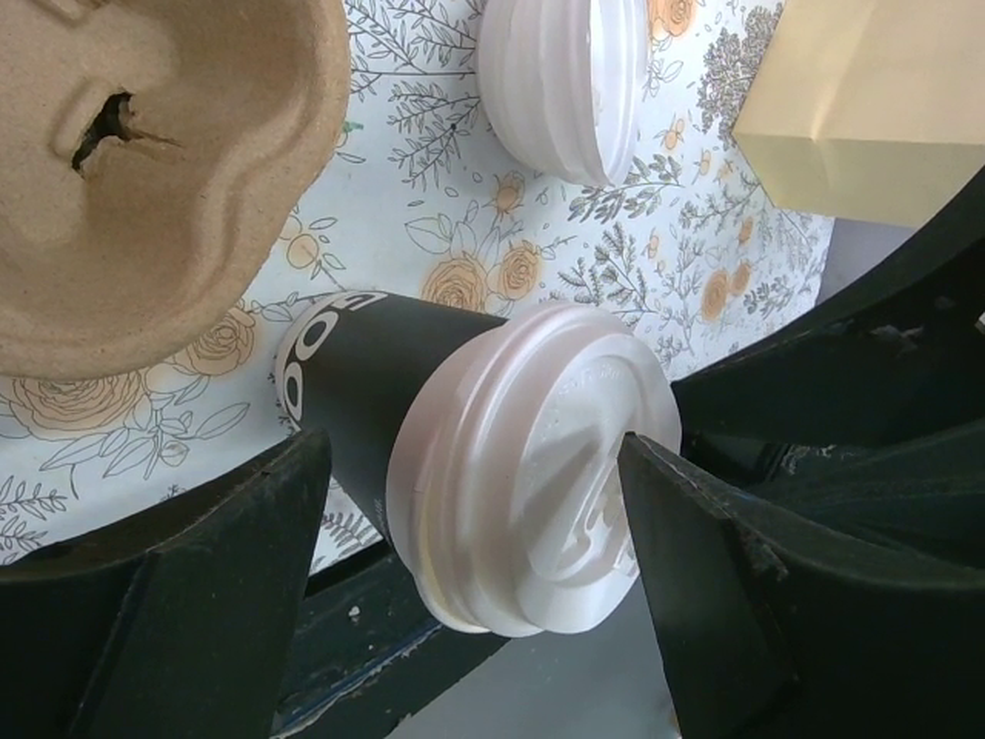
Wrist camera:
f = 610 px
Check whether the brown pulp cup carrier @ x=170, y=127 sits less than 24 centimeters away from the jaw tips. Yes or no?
yes
